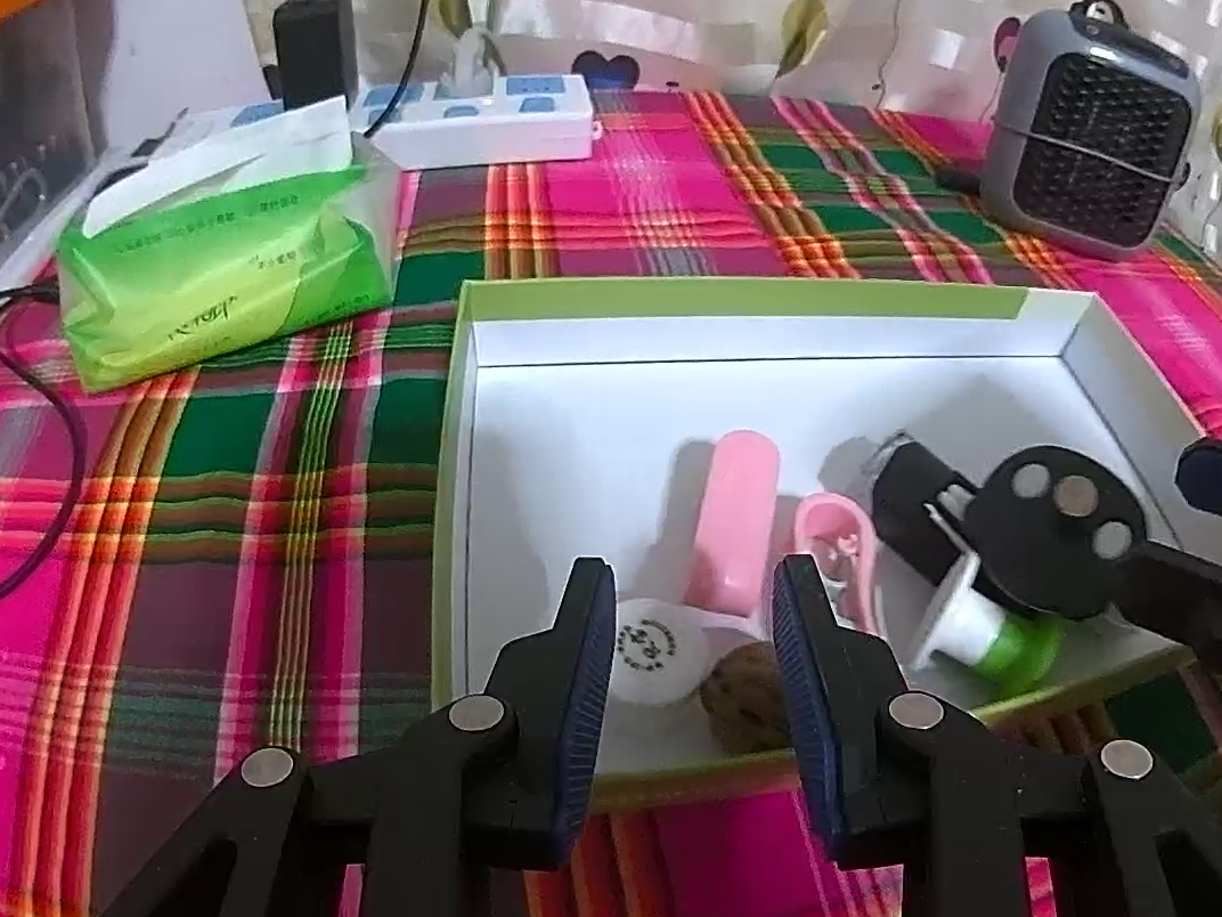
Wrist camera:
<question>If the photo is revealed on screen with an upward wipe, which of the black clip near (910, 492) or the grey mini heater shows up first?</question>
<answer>the black clip</answer>
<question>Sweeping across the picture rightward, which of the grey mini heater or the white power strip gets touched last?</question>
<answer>the grey mini heater</answer>
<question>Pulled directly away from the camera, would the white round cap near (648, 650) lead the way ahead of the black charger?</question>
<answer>no</answer>
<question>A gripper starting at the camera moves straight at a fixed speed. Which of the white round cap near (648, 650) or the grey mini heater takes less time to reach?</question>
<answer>the white round cap</answer>
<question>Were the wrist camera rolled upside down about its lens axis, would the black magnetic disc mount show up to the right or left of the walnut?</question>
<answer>left</answer>
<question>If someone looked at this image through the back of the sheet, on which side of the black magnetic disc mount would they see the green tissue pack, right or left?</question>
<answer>right</answer>
